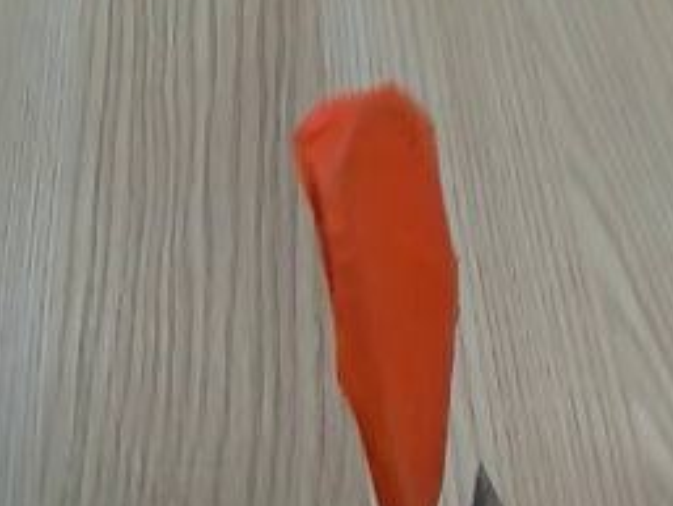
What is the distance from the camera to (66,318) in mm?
292

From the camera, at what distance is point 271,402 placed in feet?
0.923

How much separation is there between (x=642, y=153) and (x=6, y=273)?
0.205m

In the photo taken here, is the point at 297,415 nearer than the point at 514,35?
Yes

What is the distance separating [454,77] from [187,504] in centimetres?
17.2

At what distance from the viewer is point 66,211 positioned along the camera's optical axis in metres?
0.313

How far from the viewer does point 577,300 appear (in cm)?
30.5

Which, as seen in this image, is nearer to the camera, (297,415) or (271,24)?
(297,415)

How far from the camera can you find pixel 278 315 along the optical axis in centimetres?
29.6

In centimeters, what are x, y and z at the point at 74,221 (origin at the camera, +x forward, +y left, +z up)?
(31.0, 7.7, 0.9)

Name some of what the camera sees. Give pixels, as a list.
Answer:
- orange strip (386,284)

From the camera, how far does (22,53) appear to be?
0.347 meters

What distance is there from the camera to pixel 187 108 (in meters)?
0.338

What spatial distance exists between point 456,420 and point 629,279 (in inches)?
2.93

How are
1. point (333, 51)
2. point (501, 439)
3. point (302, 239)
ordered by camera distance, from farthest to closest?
point (333, 51) > point (302, 239) > point (501, 439)

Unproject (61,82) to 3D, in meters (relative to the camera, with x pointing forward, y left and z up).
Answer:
(0.341, 0.089, 0.056)

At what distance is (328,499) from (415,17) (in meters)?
0.183

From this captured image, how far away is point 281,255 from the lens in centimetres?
30.8
